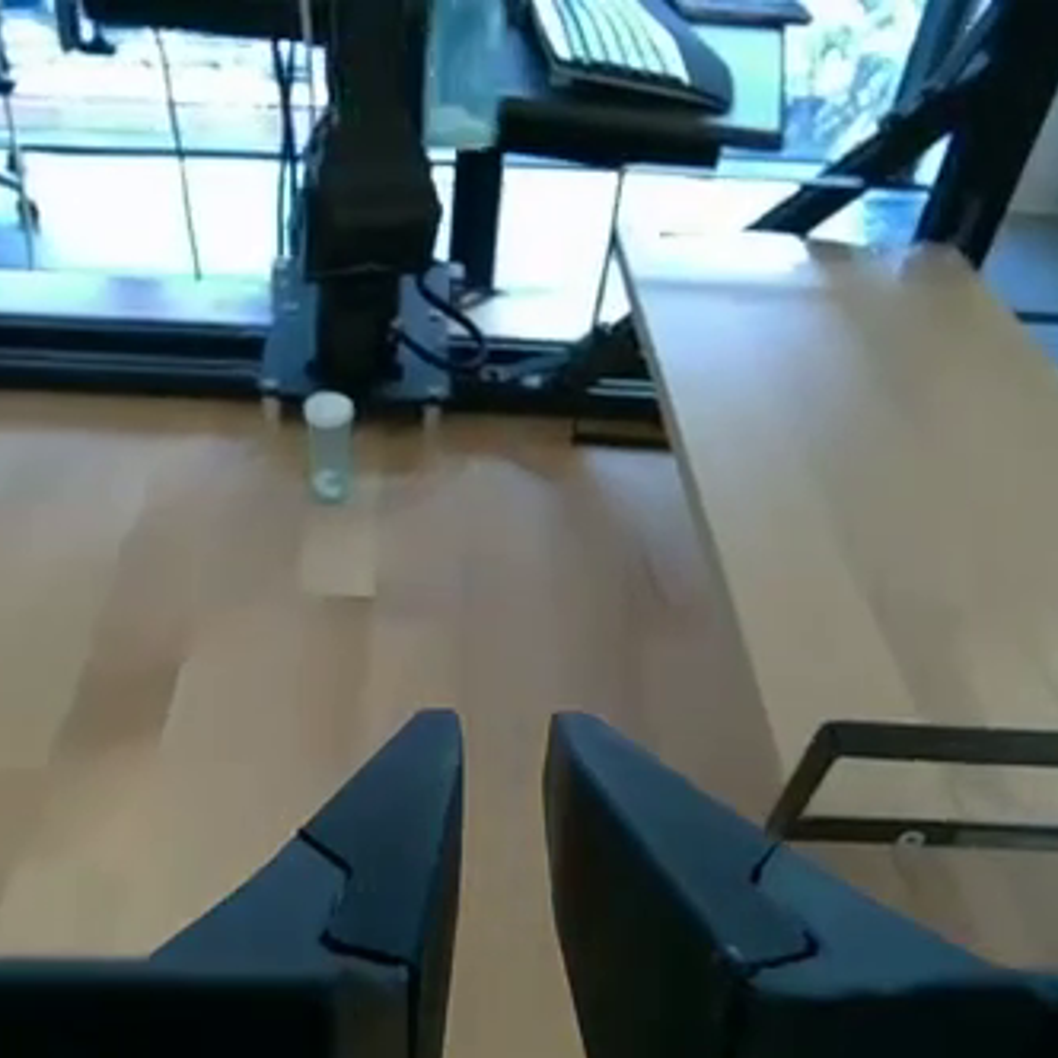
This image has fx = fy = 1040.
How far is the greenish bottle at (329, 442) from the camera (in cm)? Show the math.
True size ≈ 6.8 cm
Endpoints: (329, 390), (329, 501)
Apparent size = 501 - 390 = 111 px
Distance from the camera = focal length * true size / apparent size = 1040 * 6.8 / 111 = 63.7 cm
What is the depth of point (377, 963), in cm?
5.8
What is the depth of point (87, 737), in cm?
48.2
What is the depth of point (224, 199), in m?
2.911
